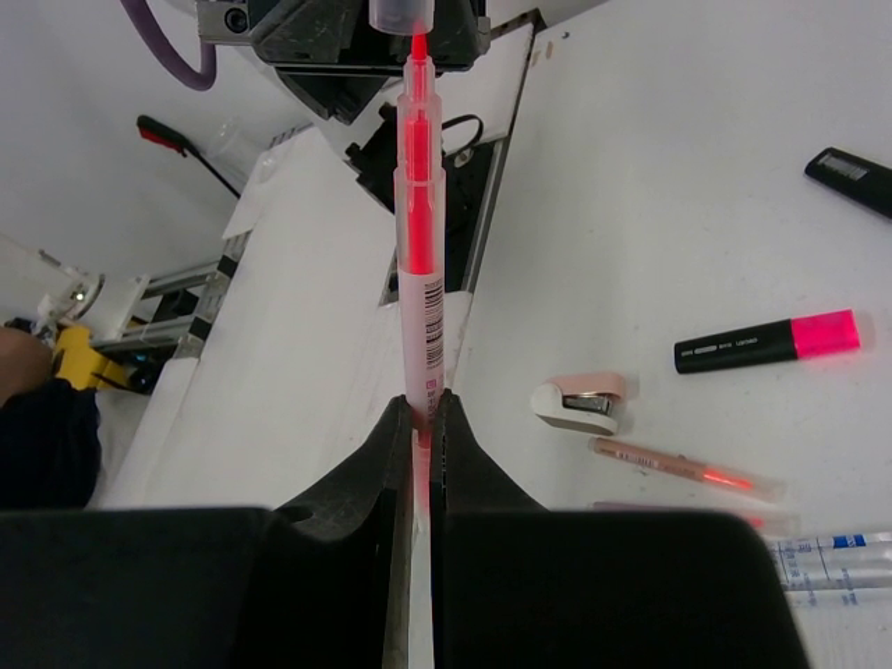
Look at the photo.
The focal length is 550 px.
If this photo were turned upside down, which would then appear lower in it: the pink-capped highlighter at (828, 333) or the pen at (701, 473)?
the pink-capped highlighter
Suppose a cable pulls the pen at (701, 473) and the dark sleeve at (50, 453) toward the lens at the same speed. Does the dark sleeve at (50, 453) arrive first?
no
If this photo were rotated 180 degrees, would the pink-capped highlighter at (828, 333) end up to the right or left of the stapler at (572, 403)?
left
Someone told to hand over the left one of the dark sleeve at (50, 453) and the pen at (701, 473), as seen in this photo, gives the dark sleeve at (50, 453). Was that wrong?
no
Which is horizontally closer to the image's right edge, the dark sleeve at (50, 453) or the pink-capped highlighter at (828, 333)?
the pink-capped highlighter
